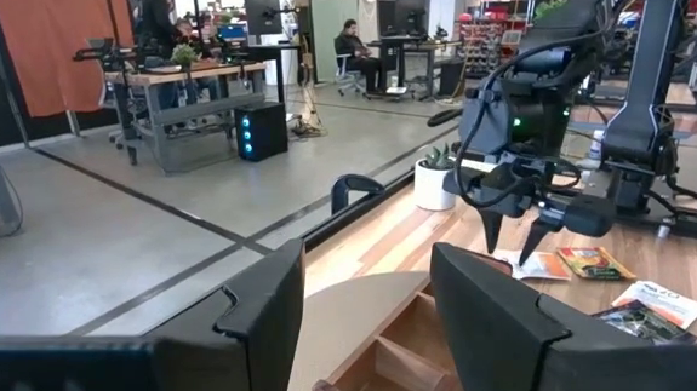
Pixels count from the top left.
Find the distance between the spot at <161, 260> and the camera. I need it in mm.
About 2301 mm.
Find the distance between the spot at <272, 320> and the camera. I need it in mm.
About 68 mm.
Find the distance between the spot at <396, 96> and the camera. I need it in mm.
About 5717 mm.
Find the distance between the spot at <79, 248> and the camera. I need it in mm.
About 2443 mm.
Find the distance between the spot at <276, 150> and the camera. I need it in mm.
About 4055 mm.
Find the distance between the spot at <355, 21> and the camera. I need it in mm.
About 5075 mm.
